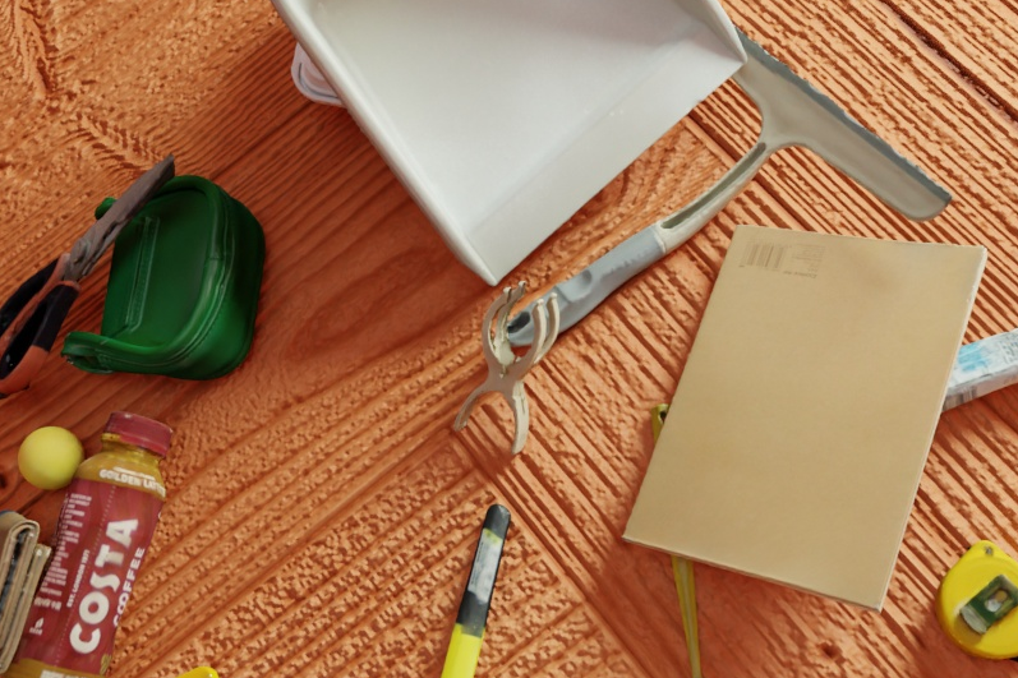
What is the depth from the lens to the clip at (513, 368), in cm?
70.0
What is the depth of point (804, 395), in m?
0.65
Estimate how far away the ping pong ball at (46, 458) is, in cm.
74.9
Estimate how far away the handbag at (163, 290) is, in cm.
75.8
